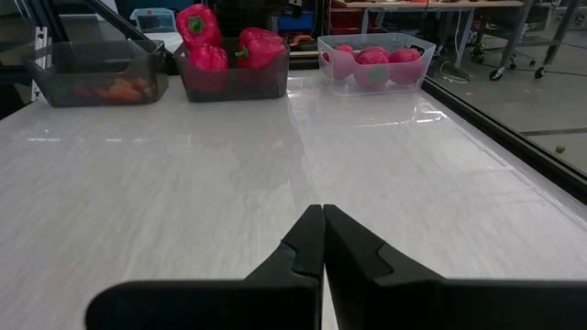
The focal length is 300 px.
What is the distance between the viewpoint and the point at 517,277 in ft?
0.753

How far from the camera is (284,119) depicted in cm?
46.8

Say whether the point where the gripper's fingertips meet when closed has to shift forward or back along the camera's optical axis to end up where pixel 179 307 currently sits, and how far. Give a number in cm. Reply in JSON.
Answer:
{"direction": "back", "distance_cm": 7.4}

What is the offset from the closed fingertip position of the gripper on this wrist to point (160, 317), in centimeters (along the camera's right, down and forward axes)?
(-2.7, 0.0, -7.4)

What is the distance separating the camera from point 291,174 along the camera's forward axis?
34.5 centimetres

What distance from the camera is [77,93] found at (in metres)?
0.483

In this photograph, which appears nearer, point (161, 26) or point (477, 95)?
point (161, 26)

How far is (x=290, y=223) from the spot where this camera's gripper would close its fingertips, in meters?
0.174

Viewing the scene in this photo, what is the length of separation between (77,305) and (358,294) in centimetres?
23.3

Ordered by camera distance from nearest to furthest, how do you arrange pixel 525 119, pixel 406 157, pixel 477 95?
pixel 406 157
pixel 525 119
pixel 477 95

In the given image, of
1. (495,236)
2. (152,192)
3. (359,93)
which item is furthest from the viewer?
(359,93)

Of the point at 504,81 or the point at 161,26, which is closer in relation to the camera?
the point at 161,26

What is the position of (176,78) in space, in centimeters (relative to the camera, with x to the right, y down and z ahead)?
(-25.5, -19.0, 63.7)

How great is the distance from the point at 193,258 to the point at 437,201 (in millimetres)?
242

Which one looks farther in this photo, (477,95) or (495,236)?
(477,95)

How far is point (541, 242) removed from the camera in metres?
0.259

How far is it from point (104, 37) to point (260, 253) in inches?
24.15

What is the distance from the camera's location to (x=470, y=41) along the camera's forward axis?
340.7 cm

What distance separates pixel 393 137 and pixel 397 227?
181mm

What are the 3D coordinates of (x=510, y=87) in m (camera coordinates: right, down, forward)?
(1.987, -0.727, 2.702)

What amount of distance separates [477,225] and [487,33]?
12.173ft

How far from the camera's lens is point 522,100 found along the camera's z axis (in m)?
2.452

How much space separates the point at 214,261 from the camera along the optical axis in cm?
24.2

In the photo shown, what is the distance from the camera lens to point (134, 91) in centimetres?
49.6

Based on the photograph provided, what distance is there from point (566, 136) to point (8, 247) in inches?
104.78

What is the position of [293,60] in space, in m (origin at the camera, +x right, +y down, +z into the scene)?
(-0.004, -0.251, 0.705)

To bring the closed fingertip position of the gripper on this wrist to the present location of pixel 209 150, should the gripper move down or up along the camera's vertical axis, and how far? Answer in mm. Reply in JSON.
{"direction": "up", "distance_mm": 39}
